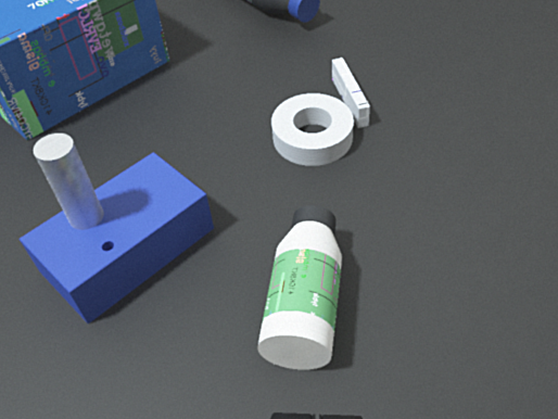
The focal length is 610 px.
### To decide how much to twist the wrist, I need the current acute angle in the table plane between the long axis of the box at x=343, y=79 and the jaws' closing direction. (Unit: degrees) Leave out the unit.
70

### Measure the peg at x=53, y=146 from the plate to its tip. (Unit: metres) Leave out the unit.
0.06

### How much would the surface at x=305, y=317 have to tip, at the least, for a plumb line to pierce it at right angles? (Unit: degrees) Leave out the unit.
15

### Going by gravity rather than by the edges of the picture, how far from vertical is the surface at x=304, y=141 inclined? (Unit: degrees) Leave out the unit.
89

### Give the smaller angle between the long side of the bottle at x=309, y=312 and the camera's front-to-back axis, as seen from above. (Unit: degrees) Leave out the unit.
13

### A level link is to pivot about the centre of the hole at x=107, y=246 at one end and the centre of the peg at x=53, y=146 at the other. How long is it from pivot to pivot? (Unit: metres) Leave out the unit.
0.03

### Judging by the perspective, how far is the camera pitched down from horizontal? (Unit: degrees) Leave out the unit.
50

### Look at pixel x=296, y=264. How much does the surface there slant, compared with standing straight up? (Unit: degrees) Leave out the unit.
78

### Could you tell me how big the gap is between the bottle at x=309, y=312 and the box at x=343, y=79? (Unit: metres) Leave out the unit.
0.12

